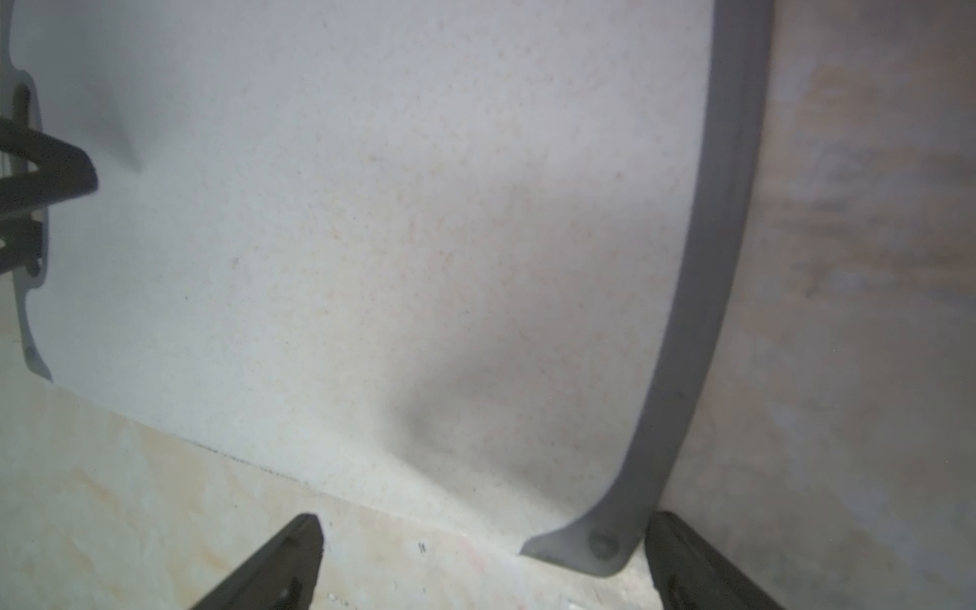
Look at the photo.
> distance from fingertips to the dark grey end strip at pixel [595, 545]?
approx 34 millimetres
